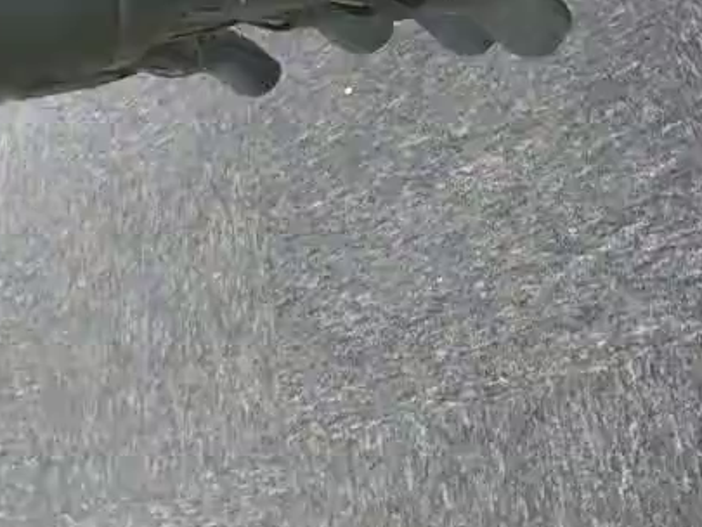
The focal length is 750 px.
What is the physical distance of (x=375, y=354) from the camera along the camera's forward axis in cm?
69.5

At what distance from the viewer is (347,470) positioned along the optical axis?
680mm

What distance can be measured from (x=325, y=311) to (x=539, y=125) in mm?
273

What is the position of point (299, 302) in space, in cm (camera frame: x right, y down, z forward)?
(-5.3, 4.1, 77.0)

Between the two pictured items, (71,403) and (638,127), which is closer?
(638,127)

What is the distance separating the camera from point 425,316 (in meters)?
0.67

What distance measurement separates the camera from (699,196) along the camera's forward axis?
555 mm

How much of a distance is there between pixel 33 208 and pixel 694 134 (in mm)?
939

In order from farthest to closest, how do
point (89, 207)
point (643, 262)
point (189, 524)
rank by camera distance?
point (89, 207)
point (189, 524)
point (643, 262)

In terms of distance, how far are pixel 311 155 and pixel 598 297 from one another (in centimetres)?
36.4

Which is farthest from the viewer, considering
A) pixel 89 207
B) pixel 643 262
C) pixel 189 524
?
pixel 89 207

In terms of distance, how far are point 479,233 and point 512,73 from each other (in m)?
0.15

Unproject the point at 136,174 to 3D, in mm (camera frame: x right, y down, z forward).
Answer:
(-283, -117, 1001)

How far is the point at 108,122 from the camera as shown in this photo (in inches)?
42.39

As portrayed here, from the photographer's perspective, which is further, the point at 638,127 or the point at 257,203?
the point at 257,203

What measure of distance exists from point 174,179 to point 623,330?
60.0 cm

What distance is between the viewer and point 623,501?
0.53m

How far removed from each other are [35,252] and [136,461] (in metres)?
0.41

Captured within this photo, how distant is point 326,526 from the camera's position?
2.214 ft

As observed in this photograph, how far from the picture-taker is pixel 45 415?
38.50 inches

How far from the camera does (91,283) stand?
1.00 meters

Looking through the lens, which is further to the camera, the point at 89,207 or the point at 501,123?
the point at 89,207

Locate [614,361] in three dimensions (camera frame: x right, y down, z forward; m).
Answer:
(0.203, 0.076, 0.561)
